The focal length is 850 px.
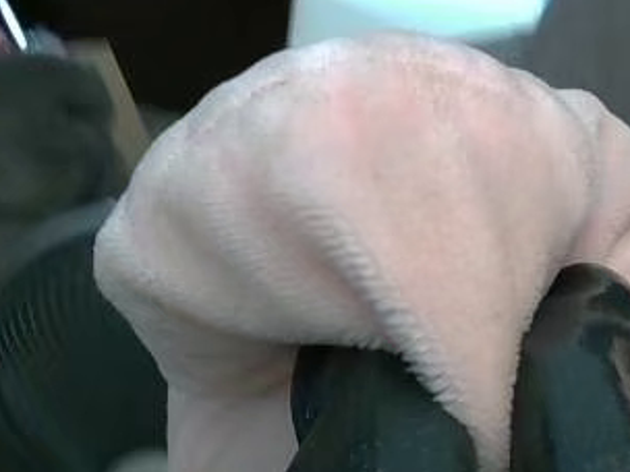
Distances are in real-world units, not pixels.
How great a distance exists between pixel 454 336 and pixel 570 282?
0.073 ft

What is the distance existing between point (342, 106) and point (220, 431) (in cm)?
6.1

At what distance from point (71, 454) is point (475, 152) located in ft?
1.760

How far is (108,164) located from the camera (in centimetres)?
76.8

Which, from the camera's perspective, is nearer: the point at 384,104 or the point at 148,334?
the point at 384,104

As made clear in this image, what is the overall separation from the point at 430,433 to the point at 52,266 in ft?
1.592

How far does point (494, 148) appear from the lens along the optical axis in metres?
0.075

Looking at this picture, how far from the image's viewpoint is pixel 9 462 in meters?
0.665

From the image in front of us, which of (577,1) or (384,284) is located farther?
(577,1)

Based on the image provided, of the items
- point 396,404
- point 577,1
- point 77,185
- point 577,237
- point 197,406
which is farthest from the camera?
point 77,185

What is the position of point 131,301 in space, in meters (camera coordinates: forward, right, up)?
(0.101, -0.021, -0.008)

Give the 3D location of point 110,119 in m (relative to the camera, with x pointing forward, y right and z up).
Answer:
(0.770, -0.178, 0.103)

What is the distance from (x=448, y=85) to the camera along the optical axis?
7.6 centimetres

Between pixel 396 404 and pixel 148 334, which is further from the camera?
pixel 148 334

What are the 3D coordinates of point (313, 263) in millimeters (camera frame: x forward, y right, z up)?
(73, 0, -2)

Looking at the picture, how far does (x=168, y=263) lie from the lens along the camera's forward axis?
9.0cm

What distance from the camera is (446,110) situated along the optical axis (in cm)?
7.5

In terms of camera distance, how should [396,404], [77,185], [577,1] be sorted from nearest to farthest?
[396,404]
[577,1]
[77,185]

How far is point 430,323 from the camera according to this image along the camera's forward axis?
0.066m

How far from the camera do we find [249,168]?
0.257 ft

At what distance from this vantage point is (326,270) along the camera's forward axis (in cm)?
7.2

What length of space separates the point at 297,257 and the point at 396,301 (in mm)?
11

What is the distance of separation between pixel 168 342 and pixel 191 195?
2.6 cm
